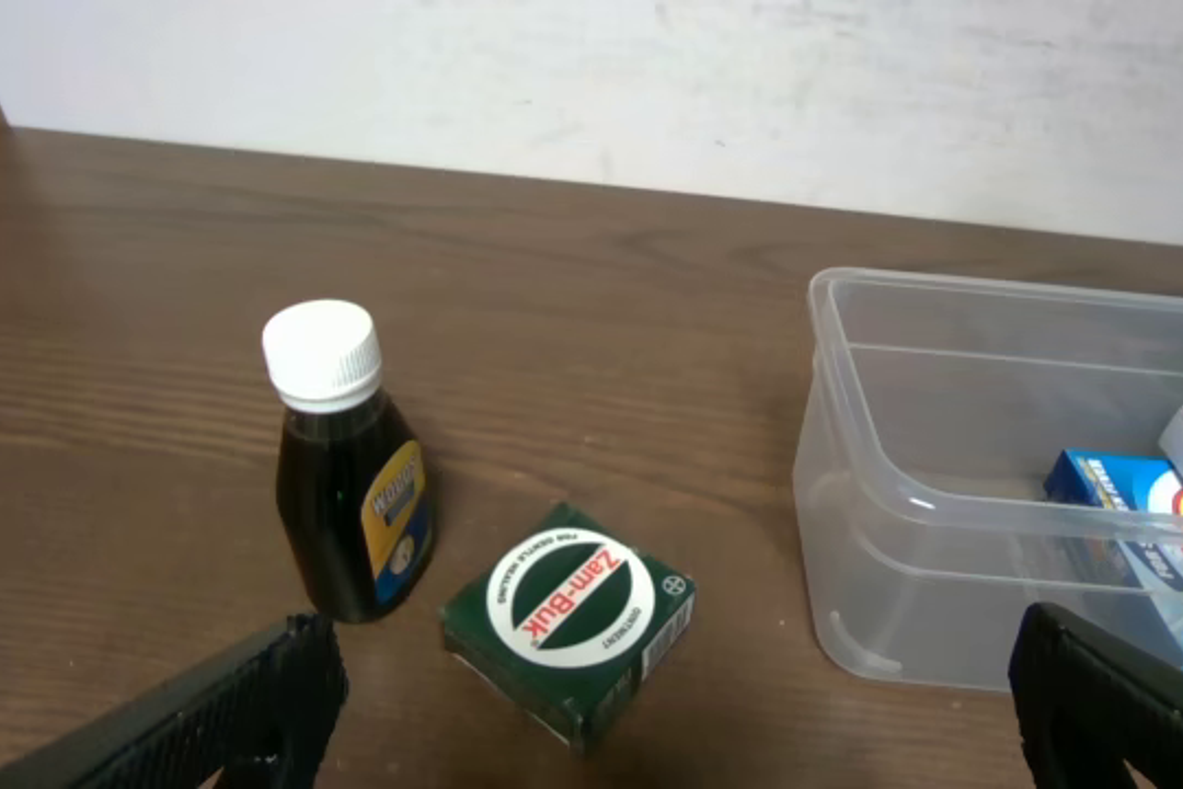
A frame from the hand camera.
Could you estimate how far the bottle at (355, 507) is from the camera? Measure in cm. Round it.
Roughly 22 centimetres.
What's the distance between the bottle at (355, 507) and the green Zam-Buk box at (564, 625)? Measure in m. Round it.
Roughly 0.08 metres.
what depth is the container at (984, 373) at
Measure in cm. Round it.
Roughly 31 centimetres.
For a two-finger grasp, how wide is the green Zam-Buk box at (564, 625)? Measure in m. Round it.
Roughly 0.06 metres.
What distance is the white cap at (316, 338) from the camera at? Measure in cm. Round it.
Roughly 20 centimetres.
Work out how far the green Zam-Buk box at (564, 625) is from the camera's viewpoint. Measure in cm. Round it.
Roughly 23 centimetres.
